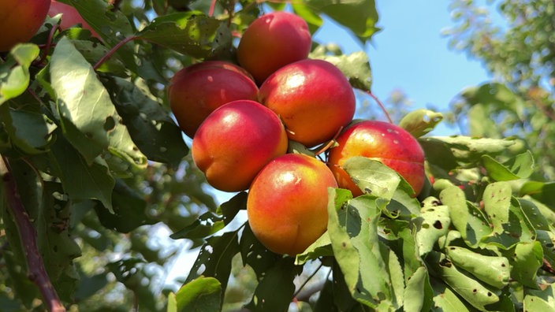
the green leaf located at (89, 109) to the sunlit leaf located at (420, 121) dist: 20.6 cm.
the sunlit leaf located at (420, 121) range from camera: 48.5 cm.
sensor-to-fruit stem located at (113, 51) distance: 42.4 cm.
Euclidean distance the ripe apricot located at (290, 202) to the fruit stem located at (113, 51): 12.0 cm.
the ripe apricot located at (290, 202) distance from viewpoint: 40.1 cm.
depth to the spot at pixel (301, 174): 40.5 cm.
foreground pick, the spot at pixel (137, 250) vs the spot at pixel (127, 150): The spot at pixel (127, 150).
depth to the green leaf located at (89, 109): 36.2 cm.
